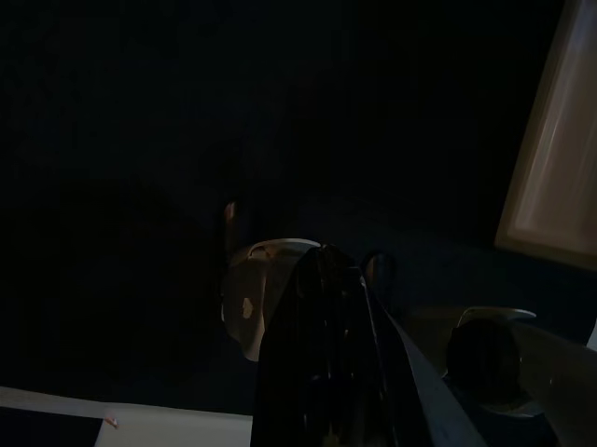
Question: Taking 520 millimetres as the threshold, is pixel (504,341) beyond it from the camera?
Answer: No

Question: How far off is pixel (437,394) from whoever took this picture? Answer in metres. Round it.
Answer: Roughly 0.07 metres.

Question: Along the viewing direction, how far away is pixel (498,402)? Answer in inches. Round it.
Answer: The depth is 13 inches.

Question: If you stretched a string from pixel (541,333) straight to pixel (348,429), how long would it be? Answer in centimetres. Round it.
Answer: Close to 34 centimetres.

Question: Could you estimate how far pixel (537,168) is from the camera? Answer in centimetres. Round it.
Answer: The depth is 69 centimetres.

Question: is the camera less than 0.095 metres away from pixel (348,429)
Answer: Yes

